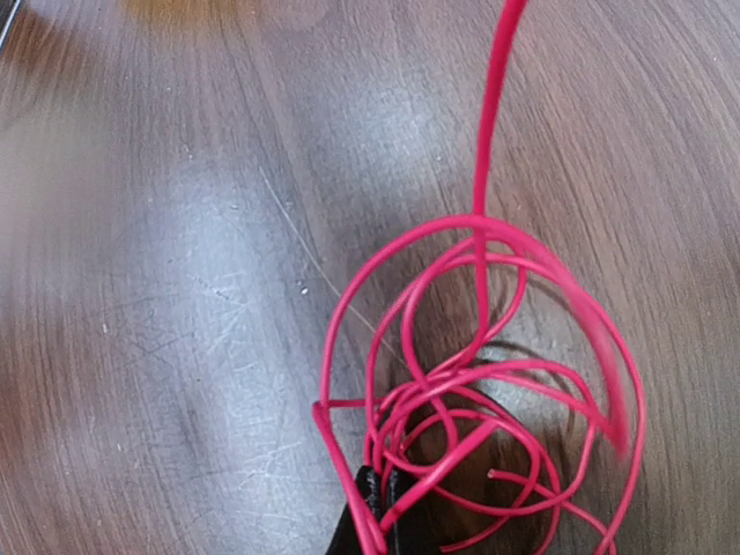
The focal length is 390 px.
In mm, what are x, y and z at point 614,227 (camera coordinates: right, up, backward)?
(67, 13, -95)

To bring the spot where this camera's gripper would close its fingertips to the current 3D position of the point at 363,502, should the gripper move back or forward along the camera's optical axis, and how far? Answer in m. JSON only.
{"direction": "back", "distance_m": 0.020}

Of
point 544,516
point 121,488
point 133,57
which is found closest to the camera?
point 544,516

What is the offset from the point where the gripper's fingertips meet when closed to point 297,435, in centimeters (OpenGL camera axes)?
(-2.3, 1.0, -0.9)

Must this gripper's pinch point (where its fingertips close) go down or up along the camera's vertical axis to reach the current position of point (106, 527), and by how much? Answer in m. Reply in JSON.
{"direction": "down", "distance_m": 0.044}

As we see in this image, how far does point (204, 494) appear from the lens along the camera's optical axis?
10.2cm

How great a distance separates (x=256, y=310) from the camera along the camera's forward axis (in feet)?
0.354

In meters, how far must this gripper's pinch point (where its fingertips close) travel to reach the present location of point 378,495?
0.013

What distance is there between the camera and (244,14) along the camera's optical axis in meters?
0.128

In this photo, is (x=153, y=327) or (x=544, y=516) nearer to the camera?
(x=544, y=516)

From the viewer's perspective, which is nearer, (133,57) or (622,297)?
(622,297)

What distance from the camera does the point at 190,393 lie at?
107 millimetres

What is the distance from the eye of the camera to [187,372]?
0.356 feet

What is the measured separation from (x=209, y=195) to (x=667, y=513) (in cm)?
17.4

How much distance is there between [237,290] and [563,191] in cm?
9.7

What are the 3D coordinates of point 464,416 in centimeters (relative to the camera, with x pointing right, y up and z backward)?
(2.2, -3.5, -9.2)

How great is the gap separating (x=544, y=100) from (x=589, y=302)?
0.061m

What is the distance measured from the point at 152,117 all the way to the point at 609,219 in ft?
0.532

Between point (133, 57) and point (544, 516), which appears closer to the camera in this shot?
point (544, 516)

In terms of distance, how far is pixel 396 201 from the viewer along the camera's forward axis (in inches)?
4.17

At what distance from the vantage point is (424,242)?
0.338 ft

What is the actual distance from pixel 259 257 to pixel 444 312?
0.054m

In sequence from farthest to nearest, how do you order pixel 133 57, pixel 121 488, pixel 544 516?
pixel 133 57, pixel 121 488, pixel 544 516

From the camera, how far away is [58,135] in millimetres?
139

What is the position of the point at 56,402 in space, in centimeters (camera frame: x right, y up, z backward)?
(-13.0, -5.2, -11.7)

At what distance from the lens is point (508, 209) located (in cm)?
10.1

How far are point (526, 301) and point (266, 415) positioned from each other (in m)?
0.077
